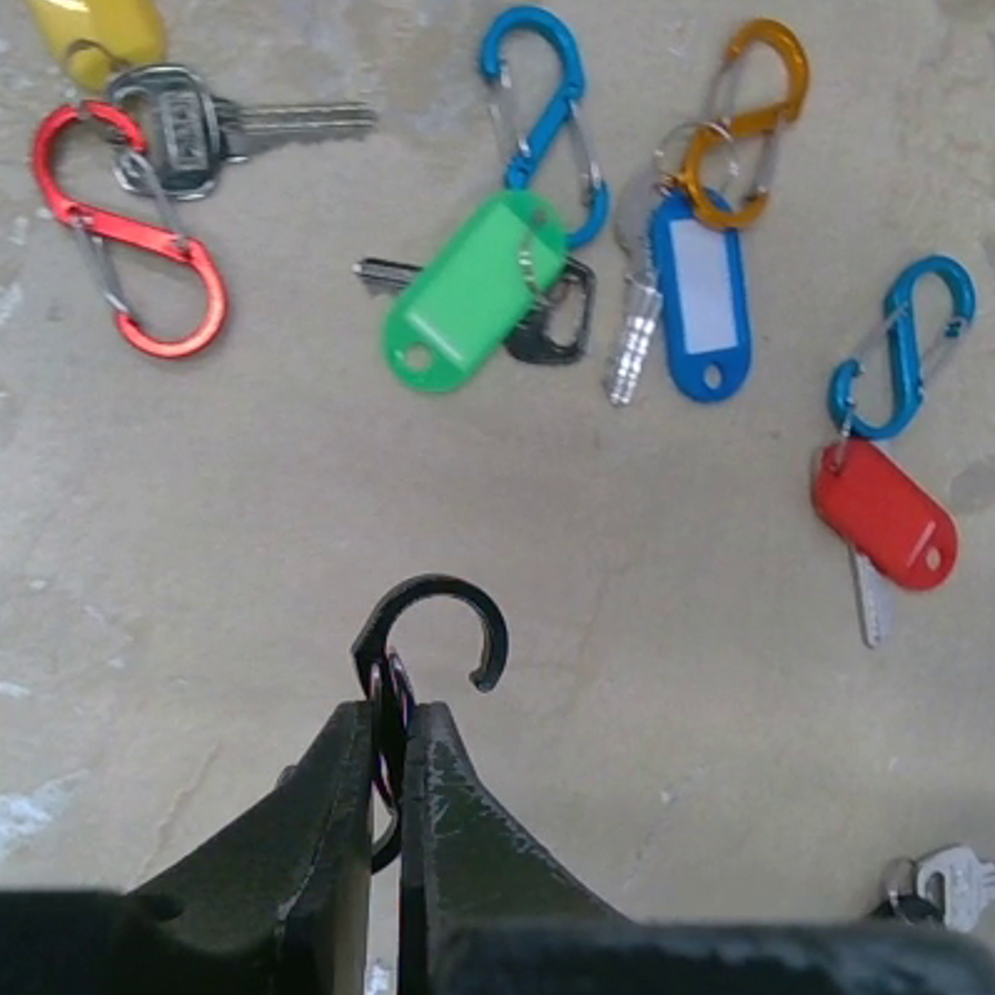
A grasp on the green-tagged key @ column 499, row 263 requires a jaw opening of about 2.1 centimetres.
Measured along its longest side, the green-tagged key @ column 499, row 263 is about 4.8 centimetres.
The orange clip @ column 761, row 120 measures 1.8 centimetres across.
The estimate for the length of the blue-tagged key @ column 699, row 258 is 4.5 centimetres.
